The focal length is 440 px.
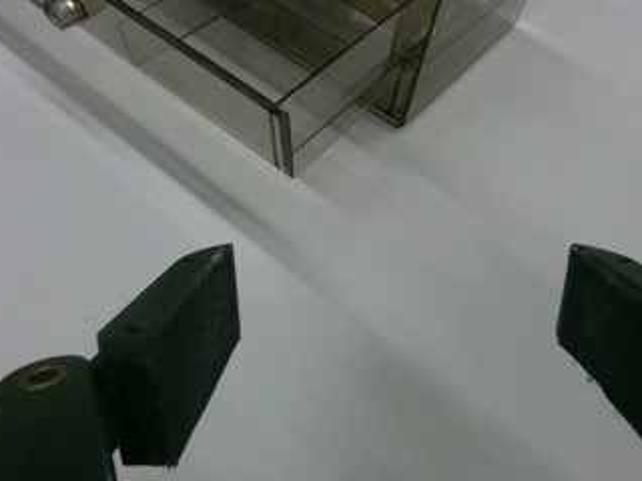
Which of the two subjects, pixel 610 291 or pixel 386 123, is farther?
pixel 386 123

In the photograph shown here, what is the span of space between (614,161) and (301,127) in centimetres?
16.9

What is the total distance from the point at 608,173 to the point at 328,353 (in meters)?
0.166

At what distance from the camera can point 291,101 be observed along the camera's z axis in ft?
0.418

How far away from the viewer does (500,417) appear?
140mm

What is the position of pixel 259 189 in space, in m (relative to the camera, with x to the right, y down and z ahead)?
(-0.025, -0.021, 0.183)

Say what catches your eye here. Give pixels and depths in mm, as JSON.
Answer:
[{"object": "open drawer", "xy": [283, 129], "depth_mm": 128}]

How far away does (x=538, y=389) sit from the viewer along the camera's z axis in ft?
0.479

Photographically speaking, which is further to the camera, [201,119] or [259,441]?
[201,119]

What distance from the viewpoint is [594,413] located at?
0.143 m

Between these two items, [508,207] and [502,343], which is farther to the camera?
[508,207]

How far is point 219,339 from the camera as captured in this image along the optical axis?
3.48 inches

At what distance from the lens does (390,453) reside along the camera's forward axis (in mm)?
134

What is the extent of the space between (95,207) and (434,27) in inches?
5.75

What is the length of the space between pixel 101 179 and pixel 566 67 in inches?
10.00

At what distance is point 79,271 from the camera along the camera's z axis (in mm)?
159

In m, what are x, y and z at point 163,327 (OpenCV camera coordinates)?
(-0.023, 0.013, 0.066)

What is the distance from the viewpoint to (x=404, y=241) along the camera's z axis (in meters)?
0.174
